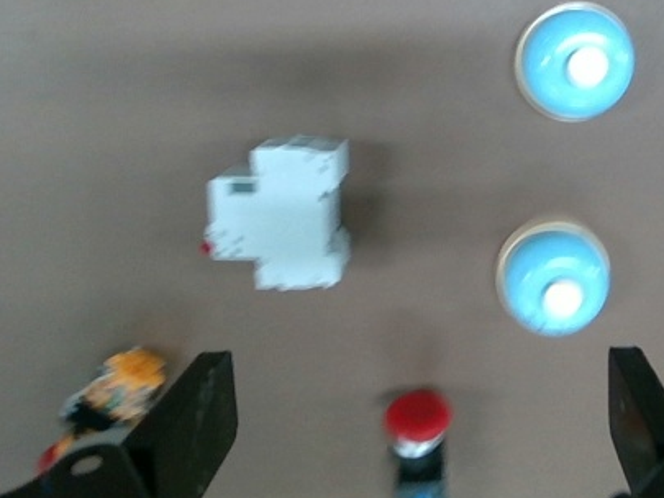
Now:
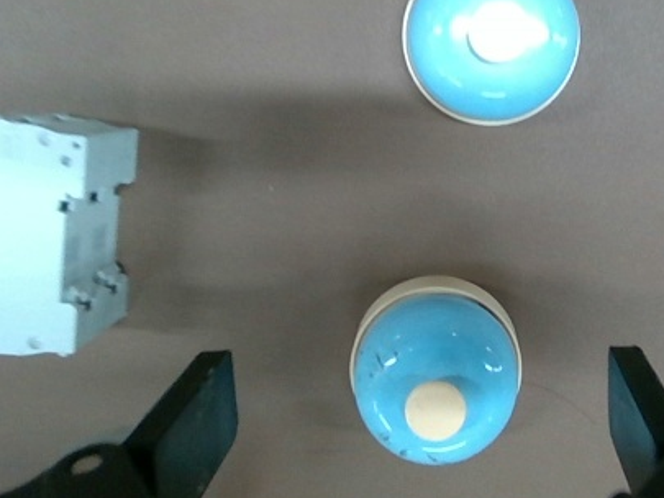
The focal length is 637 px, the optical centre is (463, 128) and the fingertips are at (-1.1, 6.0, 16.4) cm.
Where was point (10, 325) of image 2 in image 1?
[299, 269]
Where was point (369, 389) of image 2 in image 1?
[516, 292]
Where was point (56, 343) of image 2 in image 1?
[326, 278]
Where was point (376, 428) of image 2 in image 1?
[522, 315]
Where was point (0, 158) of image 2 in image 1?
[284, 171]
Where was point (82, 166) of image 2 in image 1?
[331, 172]
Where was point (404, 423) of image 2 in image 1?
[541, 309]
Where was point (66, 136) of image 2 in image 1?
[322, 154]
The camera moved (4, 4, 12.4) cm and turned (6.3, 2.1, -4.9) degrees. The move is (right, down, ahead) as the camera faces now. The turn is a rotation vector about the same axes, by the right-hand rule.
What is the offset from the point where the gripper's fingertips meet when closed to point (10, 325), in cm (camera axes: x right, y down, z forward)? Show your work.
Match in image 1: (299, 269)
Lens distortion: small
Corrected for the turn = (299, 269) rotated by (-6.3, -2.1, 4.9) degrees = (253, 330)
Shift in x = 253 − 10 = 243 px
Pixels from centre = 253 − 463 = -210 px
Depth = (focal length × move right − pixels from centre × move ahead) / shift = (637 × 4 − (-210) × 12.4) / 243 = (2548 − (-2604)) / 243 = 5152 / 243 = 21.2 cm
Right of the camera ≈ -15.3 cm
Down from the camera ≈ 6.6 cm
From the fingertips = (right, down, depth) − fingertips = (-15.3, 6.6, 21.2) − (-1.1, 6.0, 16.4) = (-14.2, 0.6, 4.8) cm
Would the fingertips close on that exact spot? no
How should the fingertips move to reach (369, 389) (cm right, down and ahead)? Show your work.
Match in image 1: (516, 292)
Lens distortion: small
Corrected for the turn = (516, 292) rotated by (-6.3, -2.1, 4.9) degrees = (476, 372)
Shift in x = 476 − 369 = 107 px
Pixels from centre = 476 − 463 = 13 px
Depth = (focal length × move right − pixels from centre × move ahead) / shift = (637 × 4 − 13 × 12.4) / 107 = (2548 − 161.2) / 107 = 2386.8 / 107 = 22.3 cm
Right of the camera = (x − centre x) × depth / focal length = (369 − 463) × 22.3 / 637 = -3.3 cm
Down from the camera = (y − centre y) × depth / focal length = (389 − 128) × 22.3 / 637 = 9.1 cm
From the fingertips = (right, down, depth) − fingertips = (-3.3, 9.1, 22.3) − (-1.1, 6.0, 16.4) = (-2.2, 3.1, 5.9) cm
Would the fingertips close on that exact spot? no
